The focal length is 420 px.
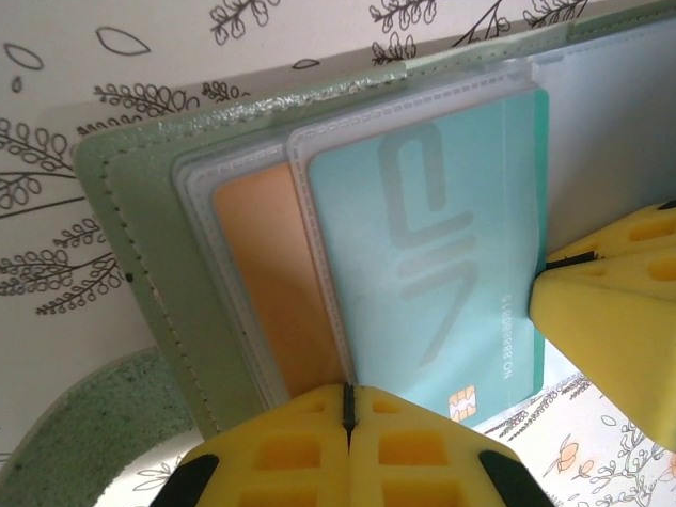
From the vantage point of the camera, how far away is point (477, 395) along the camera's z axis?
111 mm

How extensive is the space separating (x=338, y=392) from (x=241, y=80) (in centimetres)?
6.2

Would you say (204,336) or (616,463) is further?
(616,463)

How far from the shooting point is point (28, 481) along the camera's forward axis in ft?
0.240

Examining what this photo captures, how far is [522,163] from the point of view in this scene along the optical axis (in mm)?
89

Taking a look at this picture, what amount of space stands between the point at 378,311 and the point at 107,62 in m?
0.065

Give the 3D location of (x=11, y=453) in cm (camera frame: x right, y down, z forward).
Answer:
(-6.1, 3.7, 7.7)

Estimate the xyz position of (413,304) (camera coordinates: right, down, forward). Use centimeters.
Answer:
(1.7, 1.1, 9.1)

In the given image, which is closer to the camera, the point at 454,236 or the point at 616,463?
the point at 454,236

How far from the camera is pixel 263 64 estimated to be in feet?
0.235

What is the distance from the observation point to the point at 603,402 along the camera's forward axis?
0.518 ft

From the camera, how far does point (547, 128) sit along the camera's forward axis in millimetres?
89

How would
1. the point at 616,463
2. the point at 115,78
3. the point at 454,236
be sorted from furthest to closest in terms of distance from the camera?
1. the point at 616,463
2. the point at 454,236
3. the point at 115,78

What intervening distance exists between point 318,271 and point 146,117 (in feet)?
0.129

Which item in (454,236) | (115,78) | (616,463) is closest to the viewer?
(115,78)

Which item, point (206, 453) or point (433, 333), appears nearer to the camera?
point (206, 453)

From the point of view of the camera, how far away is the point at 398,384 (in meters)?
0.097

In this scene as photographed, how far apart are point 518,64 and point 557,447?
14.1cm

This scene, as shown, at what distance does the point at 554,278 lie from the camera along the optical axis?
0.320 ft

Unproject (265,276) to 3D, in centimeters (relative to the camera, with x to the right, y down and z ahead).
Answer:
(-1.3, 0.4, 7.6)

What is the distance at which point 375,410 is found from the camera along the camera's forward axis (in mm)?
79

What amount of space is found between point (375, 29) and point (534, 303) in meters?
0.074

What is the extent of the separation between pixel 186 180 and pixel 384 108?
0.036 meters
